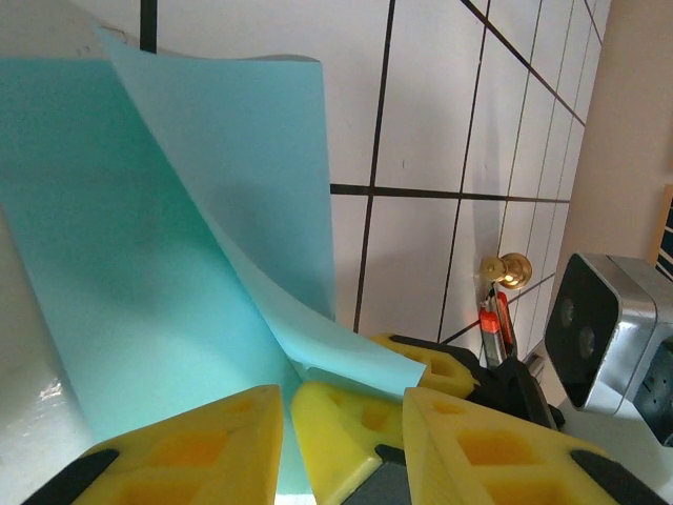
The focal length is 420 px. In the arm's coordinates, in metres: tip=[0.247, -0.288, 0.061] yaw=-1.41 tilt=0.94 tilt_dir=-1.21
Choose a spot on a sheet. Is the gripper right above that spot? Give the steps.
Sheet: at (158, 275)
Spot straight below the gripper: (201, 339)
Gap right in the image ≈ -0.010 m
Gap up in the image ≈ 0.023 m
Image right, in the arm's axes = (cos(yaw), sin(yaw)) = (cos(-1.41), sin(-1.41)) = (0.160, -0.987)
Image up, in the arm's axes = (-sin(yaw), cos(yaw)) = (0.987, 0.160)
Move = gap right × image right + gap up × image up = -0.010 × (0.160, -0.987) + 0.023 × (0.987, 0.160) = (0.021, 0.014) m
New position = tip + move = (0.247, -0.288) + (0.021, 0.014) = (0.268, -0.274) m
Distance to move = √(0.021² + 0.014²) = 0.025 m
Lined up (within 0.02 m)? 0.025 ≥ 0.02, so no
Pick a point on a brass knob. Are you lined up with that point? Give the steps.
Brass knob: at (512, 270)
Spot straight below the gripper: (201, 339)
Gap right in the image ≈ 0.262 m
Gap up in the image ≈ -0.048 m, ignoring height (the point only appears above the landing spot because of the viewpoint)
Image right, in the arm's axes = (cos(yaw), sin(yaw)) = (cos(-1.41), sin(-1.41)) = (0.160, -0.987)
Image up, in the arm's axes = (-sin(yaw), cos(yaw)) = (0.987, 0.160)
Move = gap right × image right + gap up × image up = 0.262 × (0.160, -0.987) + (-0.048) × (0.987, 0.160) = (-0.005, -0.266) m
New position = tip + move = (0.247, -0.288) + (-0.005, -0.266) = (0.242, -0.554) m
Distance to move = √((-0.005)² + (-0.266)²) = 0.266 m
Lined up (within 0.02 m)? 0.266 ≥ 0.02, so no
